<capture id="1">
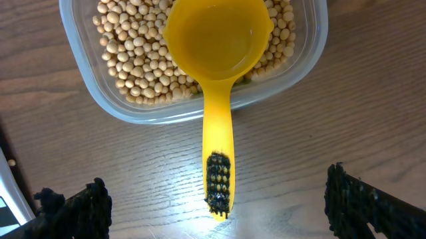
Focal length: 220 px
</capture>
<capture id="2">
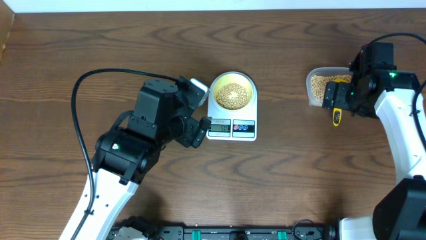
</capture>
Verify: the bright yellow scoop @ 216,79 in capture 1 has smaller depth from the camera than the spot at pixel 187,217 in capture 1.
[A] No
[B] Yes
B

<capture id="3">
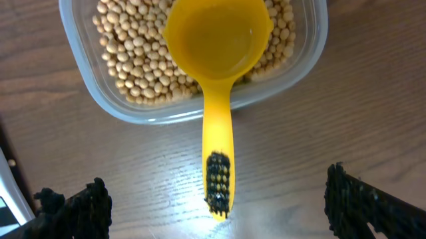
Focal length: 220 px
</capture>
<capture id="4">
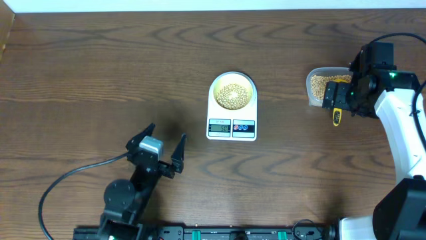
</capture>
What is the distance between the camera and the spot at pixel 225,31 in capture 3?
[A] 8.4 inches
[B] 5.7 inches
B

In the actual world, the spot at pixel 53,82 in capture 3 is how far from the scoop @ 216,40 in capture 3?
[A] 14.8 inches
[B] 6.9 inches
B

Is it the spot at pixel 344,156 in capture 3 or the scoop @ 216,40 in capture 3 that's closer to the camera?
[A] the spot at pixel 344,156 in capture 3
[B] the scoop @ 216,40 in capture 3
B

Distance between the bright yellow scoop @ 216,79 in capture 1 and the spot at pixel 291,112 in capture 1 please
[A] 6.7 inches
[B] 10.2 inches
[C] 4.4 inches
C

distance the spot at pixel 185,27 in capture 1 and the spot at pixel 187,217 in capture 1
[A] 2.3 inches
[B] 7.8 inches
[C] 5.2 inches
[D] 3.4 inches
B

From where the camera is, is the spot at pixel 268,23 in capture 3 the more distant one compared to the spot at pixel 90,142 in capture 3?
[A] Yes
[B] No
B

